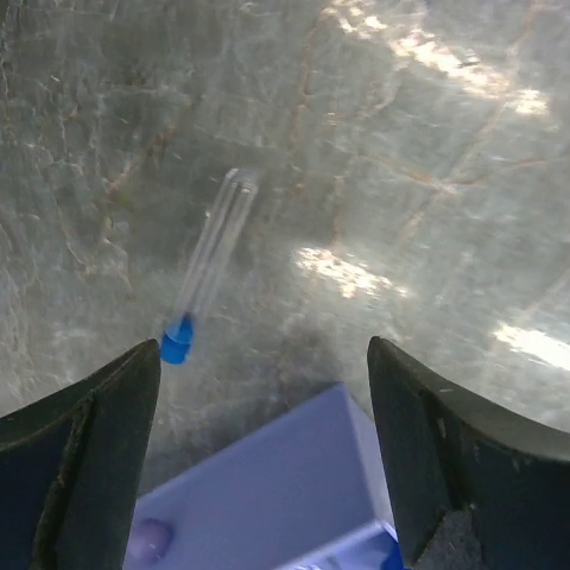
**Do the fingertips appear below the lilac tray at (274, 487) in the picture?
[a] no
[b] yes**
a

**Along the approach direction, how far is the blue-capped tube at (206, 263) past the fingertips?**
2 inches.

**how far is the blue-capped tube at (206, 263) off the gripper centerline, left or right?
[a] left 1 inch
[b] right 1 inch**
a

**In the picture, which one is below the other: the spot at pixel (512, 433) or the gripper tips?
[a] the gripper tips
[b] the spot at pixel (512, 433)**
b

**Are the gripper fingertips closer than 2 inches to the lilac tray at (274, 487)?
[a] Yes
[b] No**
b

